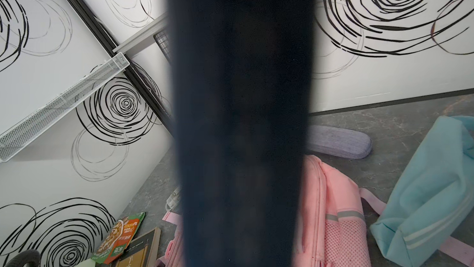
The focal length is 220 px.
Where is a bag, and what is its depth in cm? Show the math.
Pixel: (437, 191)
Edge pixels: (433, 252), (437, 118)
Apparent size = sqrt((437 - 433)^2 + (252 - 118)^2) = 134 px
True size: about 18.5 cm
Depth = focal length * true size / apparent size = 220 * 18.5 / 134 = 30.4 cm
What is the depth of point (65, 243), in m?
0.670
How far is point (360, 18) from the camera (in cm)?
48.5
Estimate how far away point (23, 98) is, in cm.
64.3
